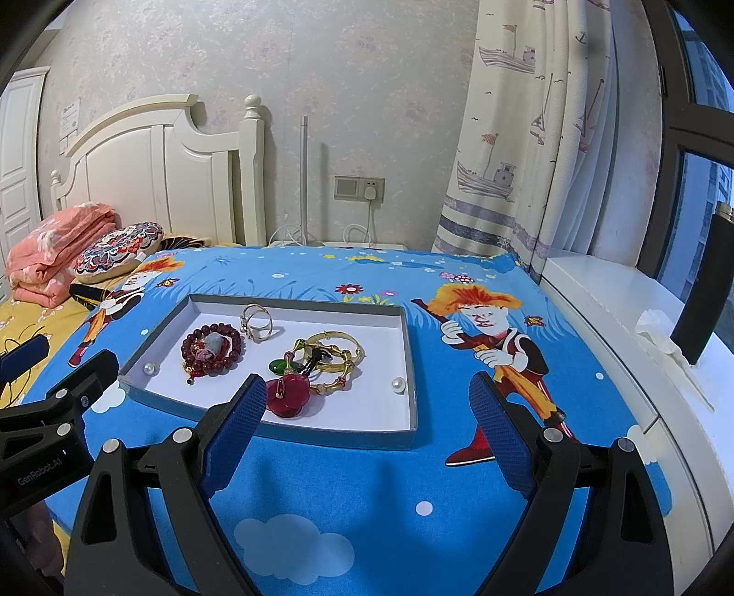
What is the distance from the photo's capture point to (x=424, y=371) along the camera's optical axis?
0.293 meters

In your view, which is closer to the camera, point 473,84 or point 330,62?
point 473,84

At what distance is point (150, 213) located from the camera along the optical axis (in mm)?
921

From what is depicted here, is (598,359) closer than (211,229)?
Yes

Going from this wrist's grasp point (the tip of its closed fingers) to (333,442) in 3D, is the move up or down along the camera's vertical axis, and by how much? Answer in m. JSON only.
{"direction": "down", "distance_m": 0.072}

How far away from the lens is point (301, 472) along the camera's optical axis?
186 mm

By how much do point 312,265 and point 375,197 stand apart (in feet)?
1.894

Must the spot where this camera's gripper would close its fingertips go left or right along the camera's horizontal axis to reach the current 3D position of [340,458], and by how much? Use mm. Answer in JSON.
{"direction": "left", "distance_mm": 24}

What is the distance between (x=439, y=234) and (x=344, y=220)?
38.7 cm

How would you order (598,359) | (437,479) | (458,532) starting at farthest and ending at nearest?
(598,359), (437,479), (458,532)

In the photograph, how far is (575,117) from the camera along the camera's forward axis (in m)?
0.298

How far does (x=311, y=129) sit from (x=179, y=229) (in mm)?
679

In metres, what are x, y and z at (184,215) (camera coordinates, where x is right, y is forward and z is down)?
(-0.754, 0.939, -0.356)

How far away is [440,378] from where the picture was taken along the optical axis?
11.12 inches

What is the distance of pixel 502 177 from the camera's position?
2.007ft

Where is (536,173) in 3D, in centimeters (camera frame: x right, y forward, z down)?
(34.3, 46.5, -26.5)

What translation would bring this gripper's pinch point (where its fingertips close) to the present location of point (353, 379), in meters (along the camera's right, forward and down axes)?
(-0.016, 0.144, 0.039)

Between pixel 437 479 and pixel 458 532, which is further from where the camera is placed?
pixel 437 479

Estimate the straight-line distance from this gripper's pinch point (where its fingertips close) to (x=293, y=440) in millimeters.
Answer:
125

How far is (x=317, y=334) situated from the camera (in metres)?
0.316

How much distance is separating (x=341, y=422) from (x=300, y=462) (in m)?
0.051

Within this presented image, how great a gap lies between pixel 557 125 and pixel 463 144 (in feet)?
1.114

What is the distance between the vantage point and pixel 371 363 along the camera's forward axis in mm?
293

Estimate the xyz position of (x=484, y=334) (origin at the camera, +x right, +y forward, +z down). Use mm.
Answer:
(152, 351, 42)

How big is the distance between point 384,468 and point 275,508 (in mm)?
90

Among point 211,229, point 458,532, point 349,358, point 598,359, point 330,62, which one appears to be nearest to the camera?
point 458,532

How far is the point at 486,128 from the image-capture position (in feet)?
1.876
